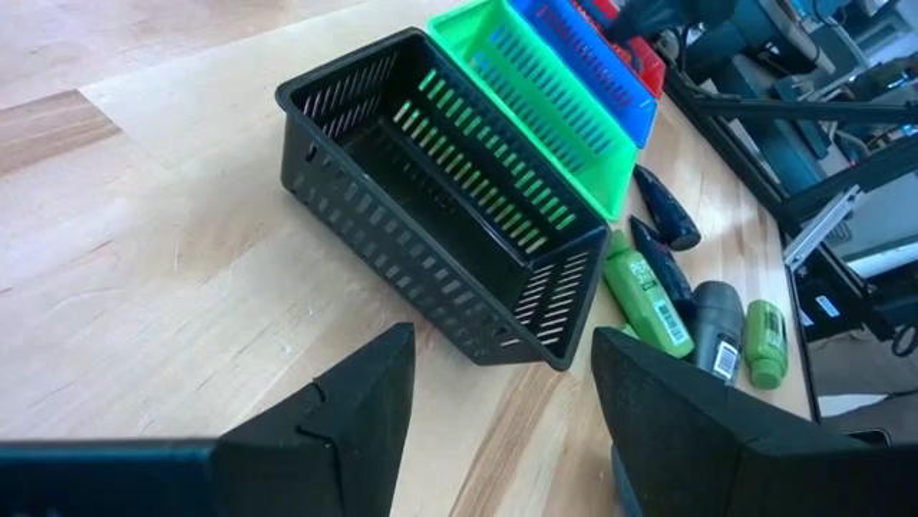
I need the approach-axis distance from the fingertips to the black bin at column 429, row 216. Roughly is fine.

Around 168 mm to go.

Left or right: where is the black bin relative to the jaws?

Looks like left.

